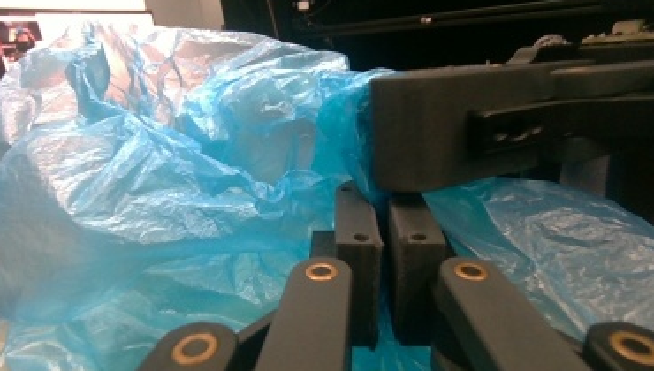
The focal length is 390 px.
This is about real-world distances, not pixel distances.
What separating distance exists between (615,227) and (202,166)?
0.146m

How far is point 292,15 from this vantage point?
1.454 m

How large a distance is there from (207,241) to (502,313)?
9.4 cm

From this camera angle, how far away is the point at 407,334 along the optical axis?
0.271 ft

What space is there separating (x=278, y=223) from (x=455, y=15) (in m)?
1.153

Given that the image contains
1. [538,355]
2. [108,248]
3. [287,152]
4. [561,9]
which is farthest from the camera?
[561,9]

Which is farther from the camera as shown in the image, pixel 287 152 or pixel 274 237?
pixel 287 152

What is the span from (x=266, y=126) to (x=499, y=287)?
120 millimetres

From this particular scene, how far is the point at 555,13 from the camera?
3.015ft

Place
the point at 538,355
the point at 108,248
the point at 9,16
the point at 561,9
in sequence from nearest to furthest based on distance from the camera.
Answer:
the point at 538,355, the point at 108,248, the point at 561,9, the point at 9,16

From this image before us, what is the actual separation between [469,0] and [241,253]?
1.162 metres

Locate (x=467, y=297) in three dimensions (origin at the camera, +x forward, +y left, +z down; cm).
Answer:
(6.5, -2.4, 1.9)

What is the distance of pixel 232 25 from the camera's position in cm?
138.4

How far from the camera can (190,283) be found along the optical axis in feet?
0.391

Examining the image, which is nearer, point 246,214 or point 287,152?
point 246,214

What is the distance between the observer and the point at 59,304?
119mm

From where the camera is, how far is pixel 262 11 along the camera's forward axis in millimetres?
1401

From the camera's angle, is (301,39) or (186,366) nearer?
(186,366)

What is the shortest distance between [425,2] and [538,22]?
0.345 m

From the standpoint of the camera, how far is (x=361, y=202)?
0.103 meters

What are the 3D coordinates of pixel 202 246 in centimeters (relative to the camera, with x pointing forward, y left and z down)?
(12.6, 4.1, 2.0)

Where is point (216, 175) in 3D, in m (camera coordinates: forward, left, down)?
(0.147, 0.042, -0.004)

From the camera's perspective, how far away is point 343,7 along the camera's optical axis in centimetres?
139.5
